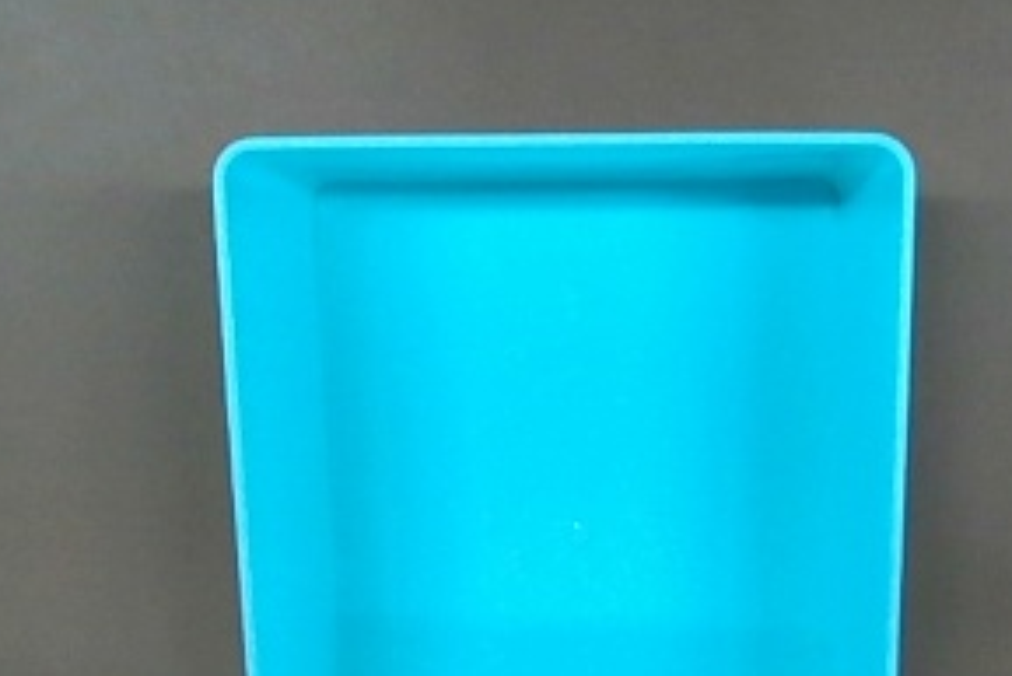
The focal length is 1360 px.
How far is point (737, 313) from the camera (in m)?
0.55
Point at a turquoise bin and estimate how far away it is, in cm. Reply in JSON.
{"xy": [565, 555], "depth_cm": 57.0}
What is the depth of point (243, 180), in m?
0.47
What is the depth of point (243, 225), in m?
0.47
